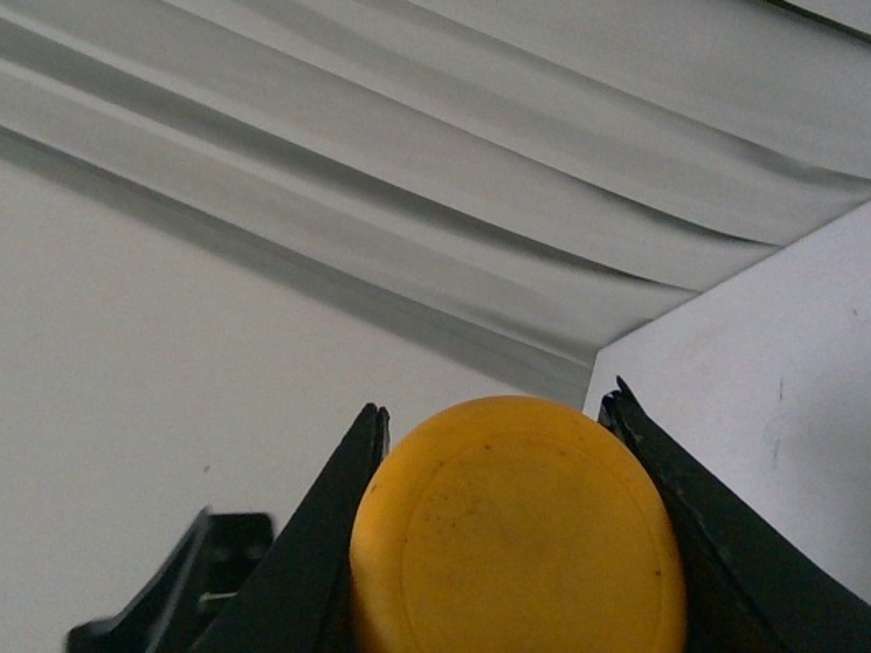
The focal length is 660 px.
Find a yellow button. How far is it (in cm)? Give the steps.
Location: (511, 529)
Endpoints: (354, 524), (670, 524)
Apparent span = 670 - 354 = 316 px
Real span ~ 3.5 cm
Depth = focal length * real span / apparent span = 660 * 3.5 / 316 = 7.3 cm
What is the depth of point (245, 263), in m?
0.832
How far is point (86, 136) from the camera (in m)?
0.735
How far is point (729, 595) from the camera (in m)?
0.064
